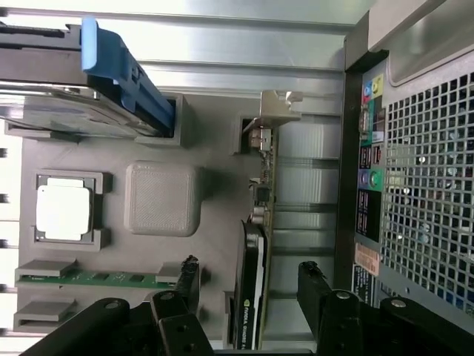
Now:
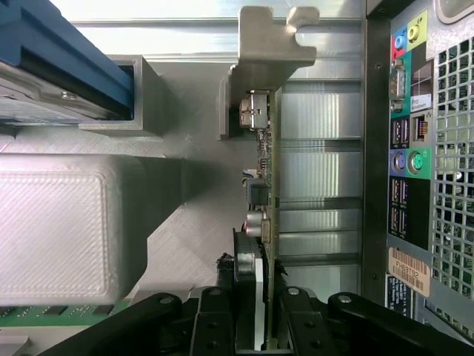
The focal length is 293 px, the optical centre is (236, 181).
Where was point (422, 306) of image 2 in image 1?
[379, 289]
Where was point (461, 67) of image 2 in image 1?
[399, 117]
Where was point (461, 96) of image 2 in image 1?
[399, 136]
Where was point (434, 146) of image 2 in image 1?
[384, 168]
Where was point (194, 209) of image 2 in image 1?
[208, 206]
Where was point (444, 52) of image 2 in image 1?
[391, 104]
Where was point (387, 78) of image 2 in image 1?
[358, 116]
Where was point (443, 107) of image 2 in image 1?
[390, 141]
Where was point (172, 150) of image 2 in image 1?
[196, 160]
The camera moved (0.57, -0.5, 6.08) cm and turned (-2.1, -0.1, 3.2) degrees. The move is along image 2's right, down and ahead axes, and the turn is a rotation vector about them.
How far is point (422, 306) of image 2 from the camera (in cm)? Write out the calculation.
Same point in image 1: (379, 289)
Lens distortion: small
Corrected for the turn = (379, 289) rotated by (2.1, 0.1, -3.2) degrees = (383, 269)
Disparity in x = 383 − 422 = -39 px
Pixels from centre = 383 − 236 = 147 px
Depth = (focal length × move right − pixels from centre × move ahead) / disparity = (293 × 0.57 − 147 × 6.08) / (-39) = (167.01 − 893.76) / (-39) = -726.75 / (-39) = 18.6 cm
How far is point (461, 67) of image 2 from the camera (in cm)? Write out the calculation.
Same point in image 1: (399, 117)
Lens distortion: small
Corrected for the turn = (399, 117) rotated by (2.1, 0.1, -3.2) degrees = (397, 96)
Disparity in x = 397 − 461 = -64 px
Pixels from centre = 397 − 236 = 161 px
Depth = (focal length × move right − pixels from centre × move ahead) / disparity = (293 × 0.57 − 161 × 6.08) / (-64) = (167.01 − 978.88) / (-64) = -811.87 / (-64) = 12.7 cm
